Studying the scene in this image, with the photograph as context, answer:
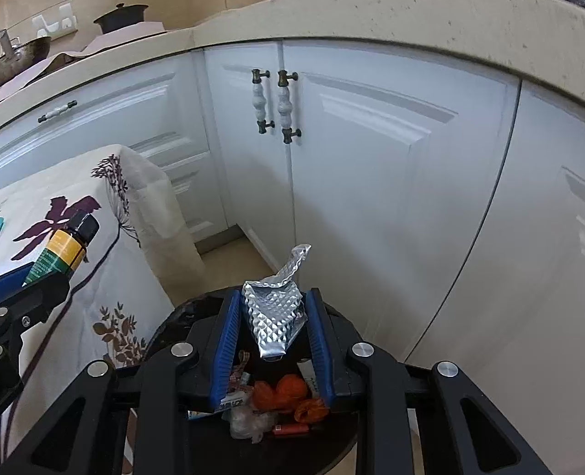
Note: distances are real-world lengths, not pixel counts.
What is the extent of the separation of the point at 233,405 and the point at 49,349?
11.16 inches

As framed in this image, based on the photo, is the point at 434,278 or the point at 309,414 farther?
the point at 309,414

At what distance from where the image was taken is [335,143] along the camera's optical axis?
1.196 feet

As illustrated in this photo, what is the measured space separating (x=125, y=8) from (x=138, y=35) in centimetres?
18.7

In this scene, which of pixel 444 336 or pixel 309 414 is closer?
pixel 444 336

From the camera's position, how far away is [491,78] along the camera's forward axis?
0.498 ft

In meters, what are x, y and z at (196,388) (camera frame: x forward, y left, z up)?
(0.065, 0.025, -0.041)

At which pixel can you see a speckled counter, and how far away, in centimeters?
(410, 10), 15.2 centimeters

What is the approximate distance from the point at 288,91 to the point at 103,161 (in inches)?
11.42

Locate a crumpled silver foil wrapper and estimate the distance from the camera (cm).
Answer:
(273, 312), 11.3 cm

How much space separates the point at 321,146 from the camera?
0.392 m

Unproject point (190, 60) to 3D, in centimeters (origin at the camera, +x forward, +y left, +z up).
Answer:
(60.8, 26.6, 47.0)

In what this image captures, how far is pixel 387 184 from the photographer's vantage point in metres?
0.315

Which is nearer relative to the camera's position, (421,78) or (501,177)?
(501,177)

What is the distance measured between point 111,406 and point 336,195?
0.392 metres

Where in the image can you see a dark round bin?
(273, 472)

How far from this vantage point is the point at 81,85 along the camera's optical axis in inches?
18.57

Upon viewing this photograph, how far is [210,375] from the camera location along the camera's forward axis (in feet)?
0.230

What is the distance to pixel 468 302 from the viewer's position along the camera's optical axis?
0.266 metres

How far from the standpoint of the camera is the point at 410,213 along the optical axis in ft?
0.992
